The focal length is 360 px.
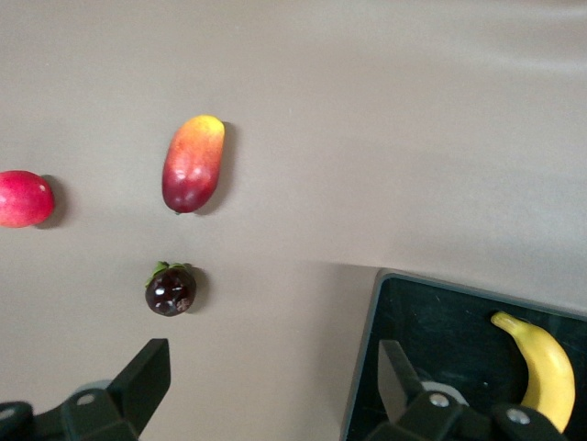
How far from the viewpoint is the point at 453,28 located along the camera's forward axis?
16.22 inches

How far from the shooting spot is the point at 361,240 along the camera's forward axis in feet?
1.428

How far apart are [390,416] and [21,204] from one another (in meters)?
0.496

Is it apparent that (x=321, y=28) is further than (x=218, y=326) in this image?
No

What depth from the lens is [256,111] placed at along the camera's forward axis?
448 mm

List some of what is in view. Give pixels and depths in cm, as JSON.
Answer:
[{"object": "box", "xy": [448, 340], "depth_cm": 42.2}, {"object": "small dark purple fruit", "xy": [171, 288], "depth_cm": 42.0}, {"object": "banana", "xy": [547, 373], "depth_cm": 37.4}]

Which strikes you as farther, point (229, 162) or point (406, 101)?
point (229, 162)

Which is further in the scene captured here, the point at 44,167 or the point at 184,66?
the point at 44,167

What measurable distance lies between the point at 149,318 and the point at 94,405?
1.357ft

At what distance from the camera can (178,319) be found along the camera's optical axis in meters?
0.475

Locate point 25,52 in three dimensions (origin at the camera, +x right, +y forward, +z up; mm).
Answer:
(-379, 493, 239)

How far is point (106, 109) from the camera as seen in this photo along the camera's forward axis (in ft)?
1.570

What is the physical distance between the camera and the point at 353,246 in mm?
437

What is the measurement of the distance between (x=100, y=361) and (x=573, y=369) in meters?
0.601

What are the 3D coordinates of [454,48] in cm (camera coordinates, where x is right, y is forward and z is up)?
(18.5, 41.2, 20.6)

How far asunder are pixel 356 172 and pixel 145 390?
1.160ft

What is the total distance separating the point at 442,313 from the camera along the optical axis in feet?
1.383

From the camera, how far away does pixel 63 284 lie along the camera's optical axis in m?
0.499
